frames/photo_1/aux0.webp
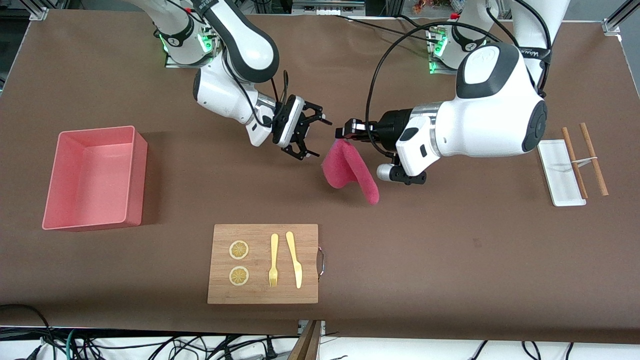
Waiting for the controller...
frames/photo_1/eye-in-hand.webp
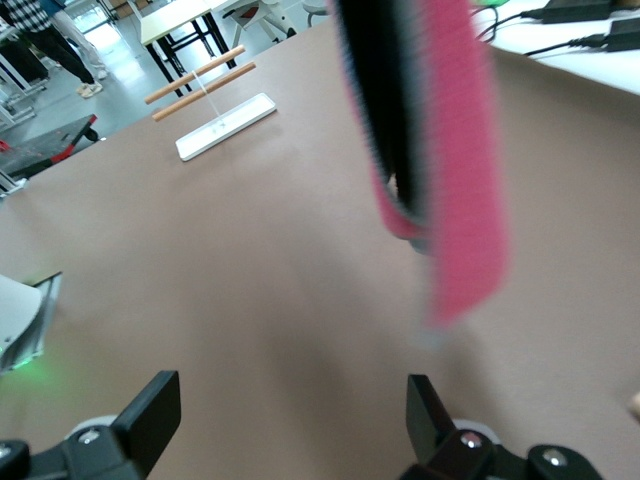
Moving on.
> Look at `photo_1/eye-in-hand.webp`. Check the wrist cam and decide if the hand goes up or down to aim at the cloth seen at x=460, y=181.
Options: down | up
up
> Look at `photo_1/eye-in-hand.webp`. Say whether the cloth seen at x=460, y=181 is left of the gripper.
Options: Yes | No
No
